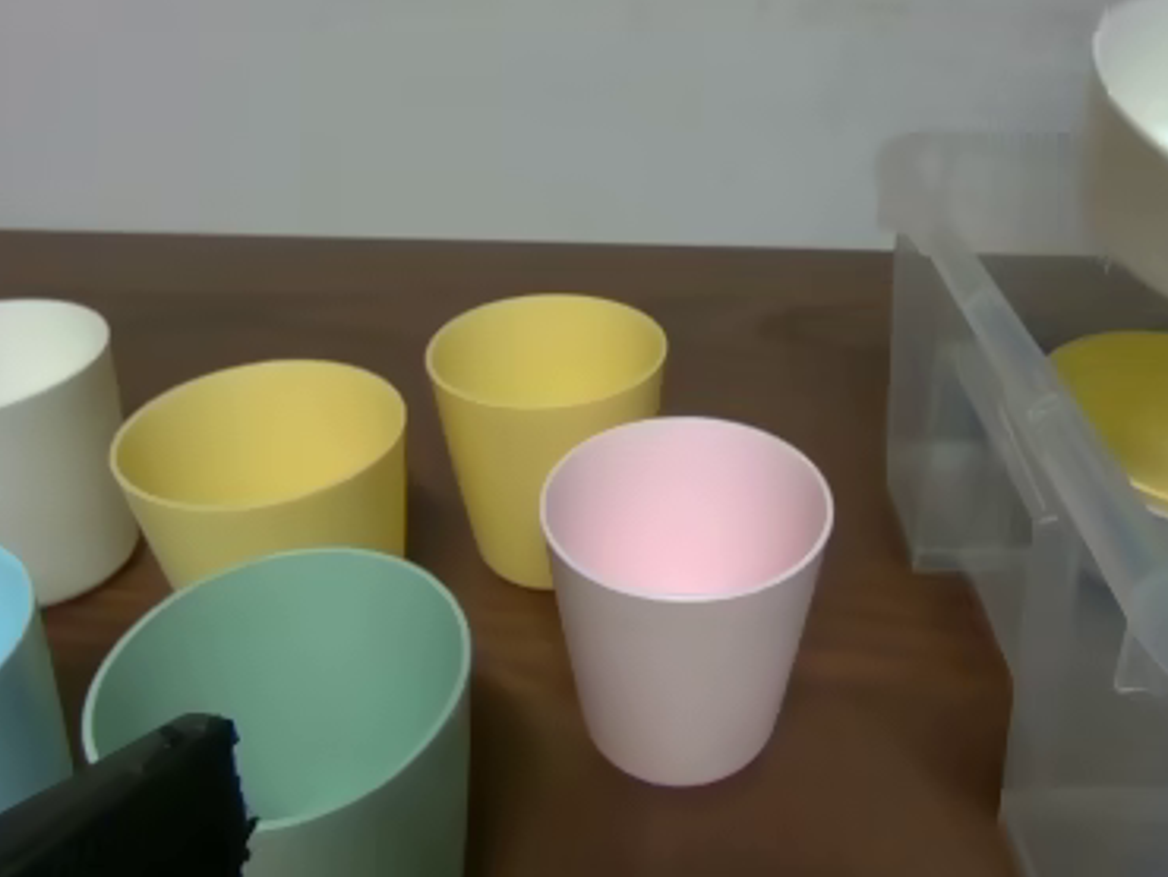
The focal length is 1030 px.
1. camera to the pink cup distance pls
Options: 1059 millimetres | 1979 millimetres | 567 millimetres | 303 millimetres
303 millimetres
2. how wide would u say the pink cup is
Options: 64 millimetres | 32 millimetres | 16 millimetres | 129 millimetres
64 millimetres
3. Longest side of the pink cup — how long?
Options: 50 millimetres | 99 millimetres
99 millimetres
